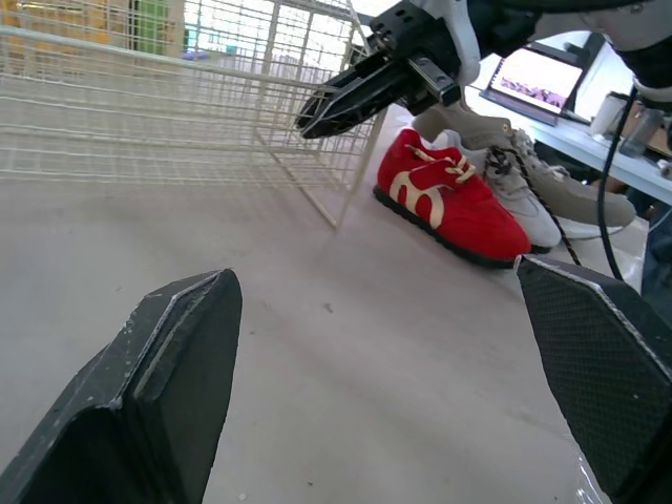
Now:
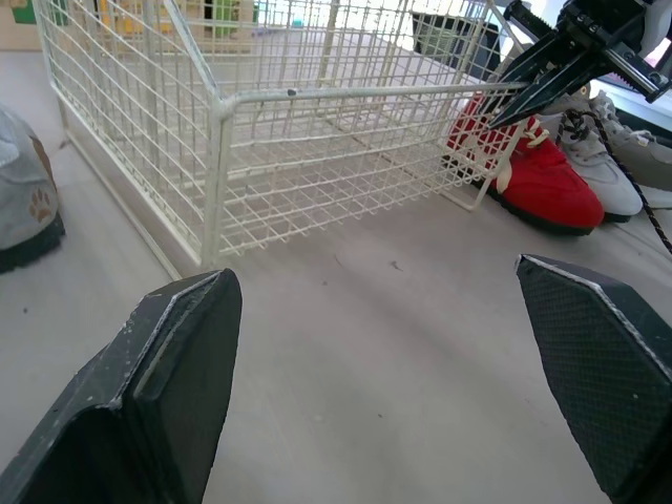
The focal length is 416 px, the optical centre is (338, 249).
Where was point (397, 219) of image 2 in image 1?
[333, 259]
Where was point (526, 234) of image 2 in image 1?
[460, 269]
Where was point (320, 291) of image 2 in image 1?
[252, 345]
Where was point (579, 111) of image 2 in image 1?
[501, 148]
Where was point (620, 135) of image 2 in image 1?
[538, 171]
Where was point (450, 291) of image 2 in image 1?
[390, 335]
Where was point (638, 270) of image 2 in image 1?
hidden
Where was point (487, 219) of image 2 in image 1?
[422, 255]
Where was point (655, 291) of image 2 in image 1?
hidden
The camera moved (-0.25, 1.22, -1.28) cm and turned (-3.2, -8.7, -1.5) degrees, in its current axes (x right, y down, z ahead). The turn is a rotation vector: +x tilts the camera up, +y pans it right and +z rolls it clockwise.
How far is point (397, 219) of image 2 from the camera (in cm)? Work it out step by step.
Match in image 1: (333, 259)
Lens distortion: small
With the camera's turn undone = (333, 259) rotated by (3.2, 8.7, 1.5) degrees = (397, 236)
Parallax in y = 236 - 219 = 17 px
Pixels from centre = 236 - 249 = -13 px
Depth = (focal length × move down - pixels from centre × move ahead) / parallax = (416 × 1.22 - (-13) × (-1.28)) / 17 = (507.52 - 16.64) / 17 = 490.88 / 17 = 28.9 cm
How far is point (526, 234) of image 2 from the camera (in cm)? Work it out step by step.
Match in image 1: (460, 269)
Lens distortion: small
With the camera's turn undone = (460, 269) rotated by (3.2, 8.7, 1.5) degrees = (532, 250)
Parallax in y = 250 - 234 = 16 px
Pixels from centre = 250 - 249 = 1 px
Depth = (focal length × move down - pixels from centre × move ahead) / parallax = (416 × 1.22 - 1 × (-1.28)) / 16 = (507.52 - (-1.28)) / 16 = 508.8 / 16 = 31.8 cm
